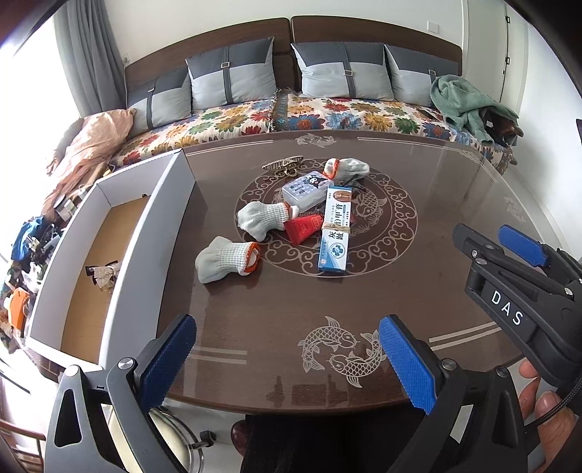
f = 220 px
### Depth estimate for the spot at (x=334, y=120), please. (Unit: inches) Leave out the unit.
33.3

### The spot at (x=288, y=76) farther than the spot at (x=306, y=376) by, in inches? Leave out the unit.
33.8

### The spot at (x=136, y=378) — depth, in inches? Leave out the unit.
2.4

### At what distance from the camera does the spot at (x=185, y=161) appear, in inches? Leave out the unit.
18.5

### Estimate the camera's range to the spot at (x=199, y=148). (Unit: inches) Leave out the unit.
25.8

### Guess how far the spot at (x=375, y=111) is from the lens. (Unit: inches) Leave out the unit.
36.0

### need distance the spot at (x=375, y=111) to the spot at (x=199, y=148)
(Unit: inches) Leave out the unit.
34.5

